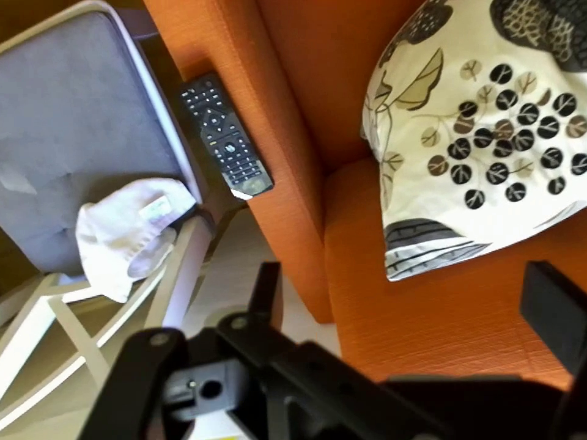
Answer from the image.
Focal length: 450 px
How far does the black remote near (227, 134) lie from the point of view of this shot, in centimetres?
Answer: 55.0 cm
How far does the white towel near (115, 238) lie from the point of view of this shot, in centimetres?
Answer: 78.3 cm
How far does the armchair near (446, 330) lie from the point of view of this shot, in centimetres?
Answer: 45.6 cm
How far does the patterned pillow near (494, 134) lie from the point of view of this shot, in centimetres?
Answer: 41.9 cm
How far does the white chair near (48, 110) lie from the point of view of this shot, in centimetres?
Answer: 78.8 cm
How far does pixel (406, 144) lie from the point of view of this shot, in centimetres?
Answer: 45.5 cm
